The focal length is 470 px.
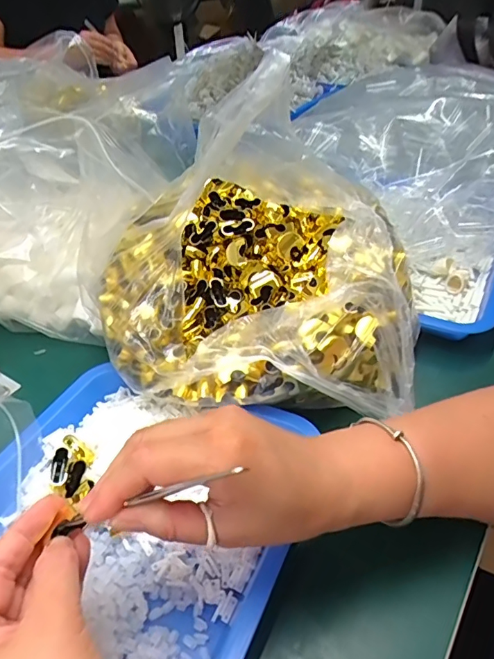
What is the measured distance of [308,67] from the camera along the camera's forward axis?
3.485ft

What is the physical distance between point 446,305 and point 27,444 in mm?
415

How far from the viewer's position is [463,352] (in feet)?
1.528

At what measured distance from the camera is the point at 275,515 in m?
0.227

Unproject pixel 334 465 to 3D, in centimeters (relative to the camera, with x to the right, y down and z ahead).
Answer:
(4.7, 7.4, 25.6)

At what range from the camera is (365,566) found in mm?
304

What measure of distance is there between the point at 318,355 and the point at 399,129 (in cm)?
42.3

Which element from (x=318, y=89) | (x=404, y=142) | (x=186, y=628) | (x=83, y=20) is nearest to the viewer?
(x=186, y=628)

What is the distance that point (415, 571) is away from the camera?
0.991ft

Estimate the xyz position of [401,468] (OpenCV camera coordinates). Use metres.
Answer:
(0.087, 0.078, 0.266)

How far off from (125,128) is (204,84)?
1.269ft

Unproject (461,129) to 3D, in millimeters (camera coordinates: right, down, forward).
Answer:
(283, -265, 625)

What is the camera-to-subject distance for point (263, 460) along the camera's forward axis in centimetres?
22.5

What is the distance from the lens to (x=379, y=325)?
0.370 m

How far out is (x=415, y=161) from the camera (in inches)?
25.64

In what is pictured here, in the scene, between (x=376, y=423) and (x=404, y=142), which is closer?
(x=376, y=423)

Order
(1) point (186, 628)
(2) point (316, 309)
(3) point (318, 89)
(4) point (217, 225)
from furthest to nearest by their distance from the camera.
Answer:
(3) point (318, 89) → (4) point (217, 225) → (2) point (316, 309) → (1) point (186, 628)

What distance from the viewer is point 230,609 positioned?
288 mm

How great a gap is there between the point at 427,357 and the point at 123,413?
0.288 metres

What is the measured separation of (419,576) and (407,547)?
1.7 cm

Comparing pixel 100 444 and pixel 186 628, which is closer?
pixel 186 628

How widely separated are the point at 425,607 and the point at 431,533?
0.044m

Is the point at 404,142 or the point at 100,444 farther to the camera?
the point at 404,142
